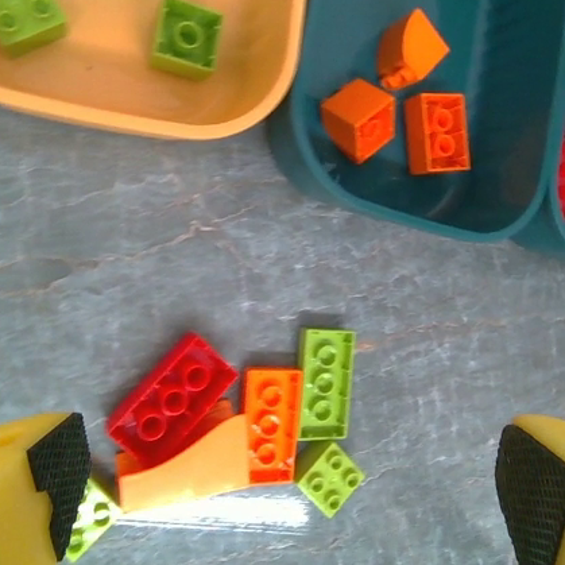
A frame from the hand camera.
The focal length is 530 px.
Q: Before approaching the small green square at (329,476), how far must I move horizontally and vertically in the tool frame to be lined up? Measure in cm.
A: right 2.2 cm / down 18.1 cm
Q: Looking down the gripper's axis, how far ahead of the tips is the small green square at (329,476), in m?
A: roughly 0.146 m
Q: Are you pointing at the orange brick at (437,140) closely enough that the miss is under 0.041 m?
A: no
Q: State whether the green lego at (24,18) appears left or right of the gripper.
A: left
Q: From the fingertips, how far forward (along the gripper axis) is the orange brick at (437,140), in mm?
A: roughly 252 mm
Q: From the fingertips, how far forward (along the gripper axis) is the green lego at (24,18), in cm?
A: roughly 19.1 cm
